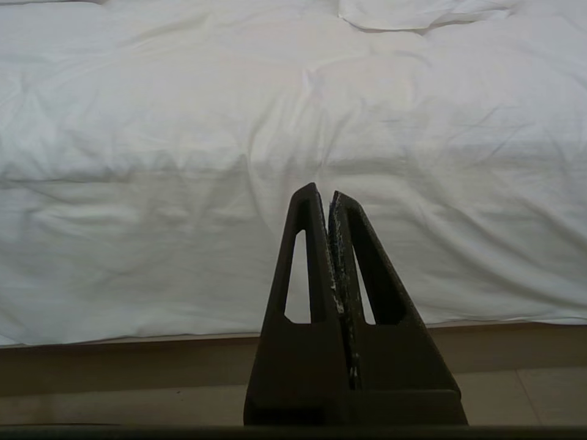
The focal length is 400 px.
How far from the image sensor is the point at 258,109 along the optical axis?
370mm

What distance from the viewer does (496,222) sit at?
378mm

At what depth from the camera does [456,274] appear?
422mm

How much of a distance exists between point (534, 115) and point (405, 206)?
0.469 ft

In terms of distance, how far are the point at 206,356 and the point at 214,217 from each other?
0.50 metres

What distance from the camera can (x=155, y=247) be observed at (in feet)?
1.31

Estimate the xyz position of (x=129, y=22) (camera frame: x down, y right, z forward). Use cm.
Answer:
(-26.9, -22.5, 54.1)

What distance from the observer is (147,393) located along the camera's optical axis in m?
0.74

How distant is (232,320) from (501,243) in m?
0.30

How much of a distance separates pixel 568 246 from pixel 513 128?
0.482 feet

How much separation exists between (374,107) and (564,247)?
0.816ft

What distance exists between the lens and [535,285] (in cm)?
43.8

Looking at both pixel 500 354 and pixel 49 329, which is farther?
pixel 500 354

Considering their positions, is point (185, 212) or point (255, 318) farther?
point (255, 318)

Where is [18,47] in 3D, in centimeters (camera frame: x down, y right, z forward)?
(-20.7, -33.0, 47.6)

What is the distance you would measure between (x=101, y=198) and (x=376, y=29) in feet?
1.23

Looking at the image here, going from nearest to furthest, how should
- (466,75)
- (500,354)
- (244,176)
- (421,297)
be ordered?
1. (244,176)
2. (466,75)
3. (421,297)
4. (500,354)

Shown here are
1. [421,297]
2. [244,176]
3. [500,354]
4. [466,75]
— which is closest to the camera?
[244,176]

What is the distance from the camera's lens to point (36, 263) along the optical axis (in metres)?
0.41

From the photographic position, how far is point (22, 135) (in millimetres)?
360

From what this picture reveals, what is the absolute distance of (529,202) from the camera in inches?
14.65

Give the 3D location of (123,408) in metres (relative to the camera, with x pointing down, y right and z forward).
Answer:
(0.347, -0.312, 0.724)

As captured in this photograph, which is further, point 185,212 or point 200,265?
point 200,265
